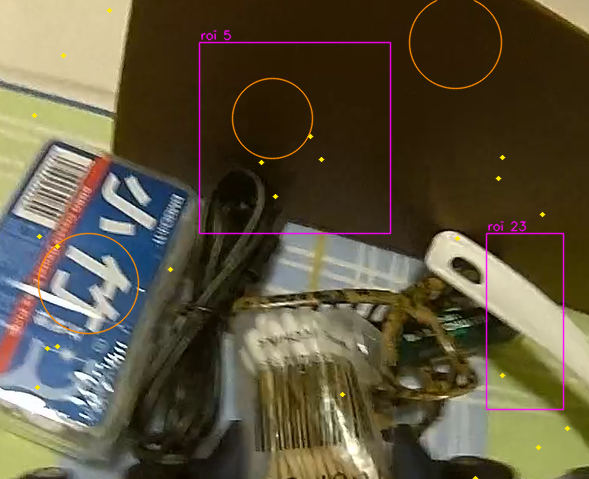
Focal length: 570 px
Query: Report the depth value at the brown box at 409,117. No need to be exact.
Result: 0.15 m.
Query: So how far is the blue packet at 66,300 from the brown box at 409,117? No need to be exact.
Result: Looks like 0.10 m.
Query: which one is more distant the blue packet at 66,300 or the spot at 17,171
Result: The spot at 17,171 is the more distant one.
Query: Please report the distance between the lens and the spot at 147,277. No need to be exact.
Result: The depth is 0.15 m.
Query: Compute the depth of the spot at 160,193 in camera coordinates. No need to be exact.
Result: Depth: 0.16 m.
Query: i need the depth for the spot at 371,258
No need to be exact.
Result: Around 0.21 m.
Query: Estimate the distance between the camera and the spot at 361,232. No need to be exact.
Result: Around 0.21 m.
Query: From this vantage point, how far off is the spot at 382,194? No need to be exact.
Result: The spot at 382,194 sits about 0.18 m away.
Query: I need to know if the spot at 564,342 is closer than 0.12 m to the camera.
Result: No
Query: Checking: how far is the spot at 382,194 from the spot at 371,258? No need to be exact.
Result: My estimate is 0.04 m.
